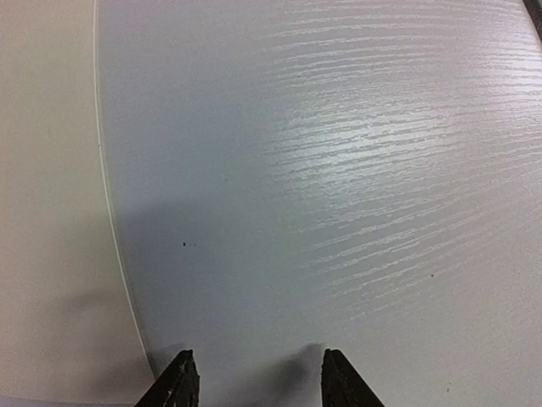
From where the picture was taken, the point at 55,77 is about 0.09 meters away.
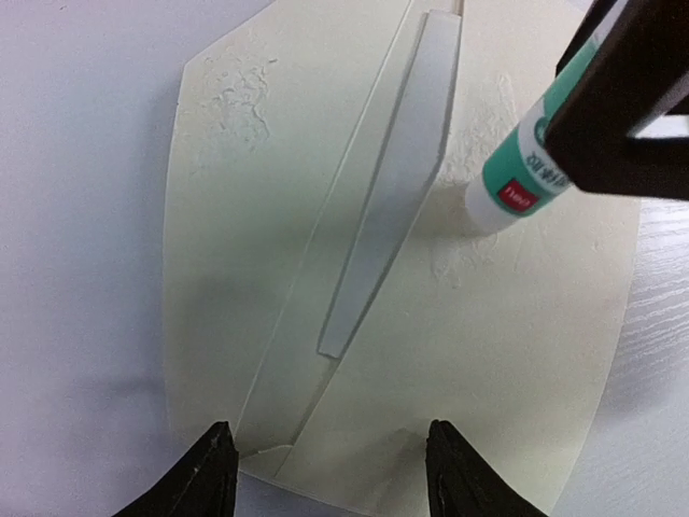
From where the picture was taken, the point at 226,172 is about 0.11 meters away.
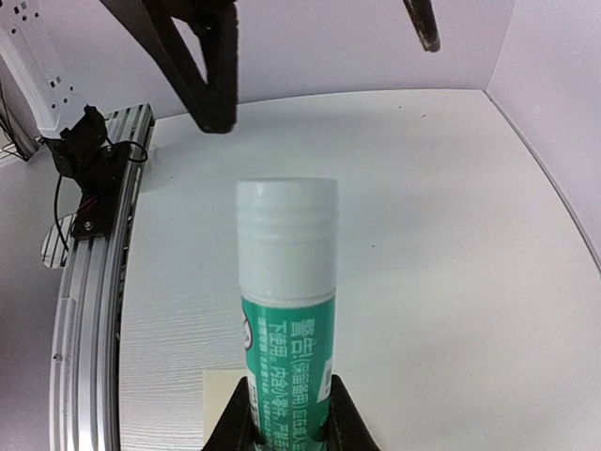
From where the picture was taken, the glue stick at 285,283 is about 0.06 meters away.
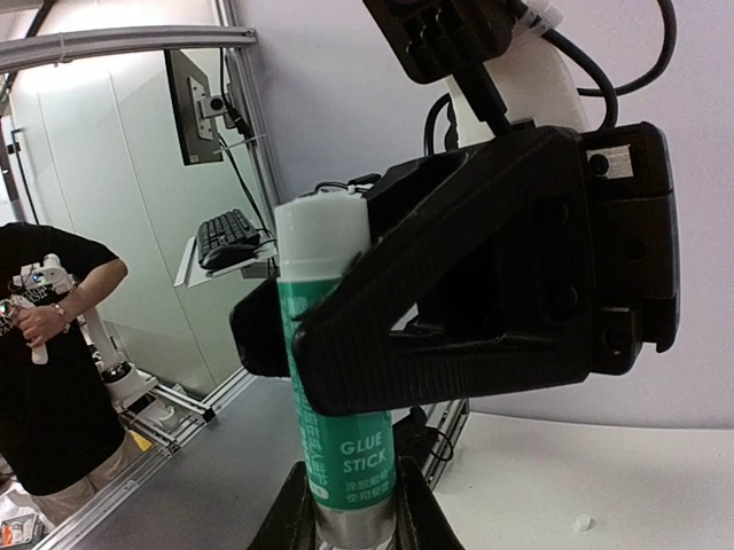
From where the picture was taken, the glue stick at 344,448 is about 0.07 meters away.
